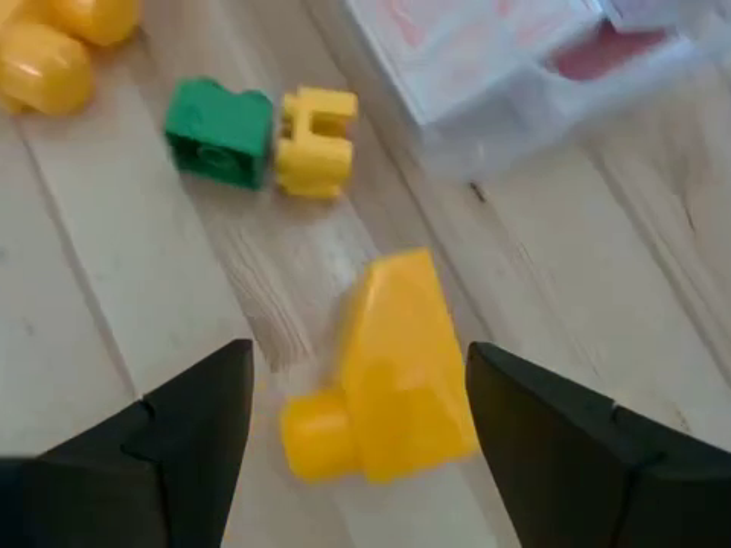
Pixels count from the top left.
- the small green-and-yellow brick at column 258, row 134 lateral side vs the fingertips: left
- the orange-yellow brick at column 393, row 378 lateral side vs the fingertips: right
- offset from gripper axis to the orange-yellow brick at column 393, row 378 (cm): right: 1.3 and down: 2.4
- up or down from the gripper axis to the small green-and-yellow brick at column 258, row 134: up
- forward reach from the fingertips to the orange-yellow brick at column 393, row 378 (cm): 3.0
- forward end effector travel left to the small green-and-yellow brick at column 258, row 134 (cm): 6.6
